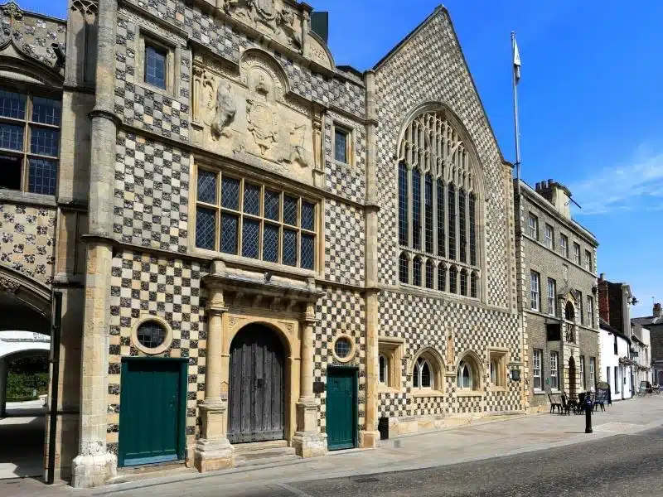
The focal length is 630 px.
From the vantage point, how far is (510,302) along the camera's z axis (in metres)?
26.4

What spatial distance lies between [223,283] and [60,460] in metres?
4.79

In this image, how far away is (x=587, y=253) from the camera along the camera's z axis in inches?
1535

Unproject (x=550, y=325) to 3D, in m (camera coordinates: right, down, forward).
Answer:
(10.37, 3.67, 29.58)

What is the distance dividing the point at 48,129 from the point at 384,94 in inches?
438

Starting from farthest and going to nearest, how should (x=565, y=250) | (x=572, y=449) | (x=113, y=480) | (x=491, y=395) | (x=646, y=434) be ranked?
(x=565, y=250)
(x=491, y=395)
(x=646, y=434)
(x=572, y=449)
(x=113, y=480)

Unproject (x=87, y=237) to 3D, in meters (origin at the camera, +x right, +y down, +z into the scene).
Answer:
(-4.71, -0.22, 12.08)

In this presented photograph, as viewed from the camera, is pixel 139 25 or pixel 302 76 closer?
pixel 139 25

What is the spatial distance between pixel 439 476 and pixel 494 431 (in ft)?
30.9

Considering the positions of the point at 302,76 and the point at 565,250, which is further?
the point at 565,250

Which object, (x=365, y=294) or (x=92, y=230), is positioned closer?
(x=92, y=230)

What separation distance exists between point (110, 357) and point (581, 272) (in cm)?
3102

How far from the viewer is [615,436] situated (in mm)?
19984

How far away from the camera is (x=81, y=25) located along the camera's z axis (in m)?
13.5

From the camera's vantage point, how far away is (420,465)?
14500mm

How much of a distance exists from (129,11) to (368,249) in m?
9.11

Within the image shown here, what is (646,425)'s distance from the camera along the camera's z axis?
78.2 feet

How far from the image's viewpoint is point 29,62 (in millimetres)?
13047

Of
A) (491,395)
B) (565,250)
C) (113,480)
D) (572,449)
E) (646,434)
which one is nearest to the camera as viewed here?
(113,480)

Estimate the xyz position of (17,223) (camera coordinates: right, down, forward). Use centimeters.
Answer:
(-626, -50, 1247)

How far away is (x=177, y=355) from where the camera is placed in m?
13.5

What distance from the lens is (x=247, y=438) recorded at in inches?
589

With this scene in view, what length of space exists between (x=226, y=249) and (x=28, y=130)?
497cm
